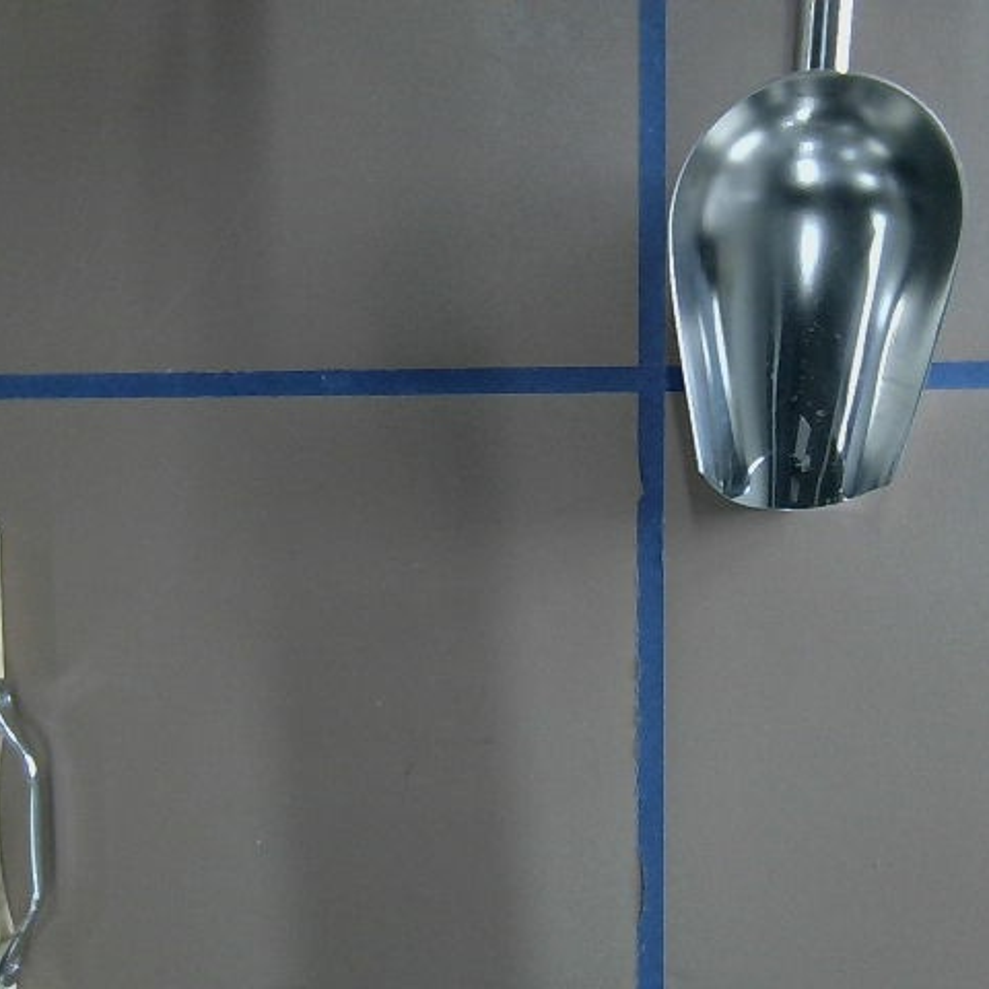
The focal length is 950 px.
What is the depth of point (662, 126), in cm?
36.8
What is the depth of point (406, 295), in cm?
37.4
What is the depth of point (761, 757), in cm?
36.6
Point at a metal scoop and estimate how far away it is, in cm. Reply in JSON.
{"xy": [816, 200], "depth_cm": 32.9}
